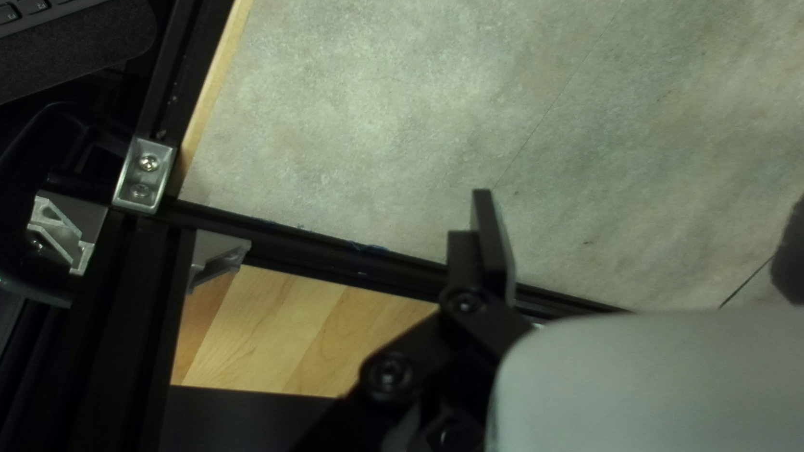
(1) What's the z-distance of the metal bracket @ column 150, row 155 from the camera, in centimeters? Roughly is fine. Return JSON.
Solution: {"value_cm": 25}
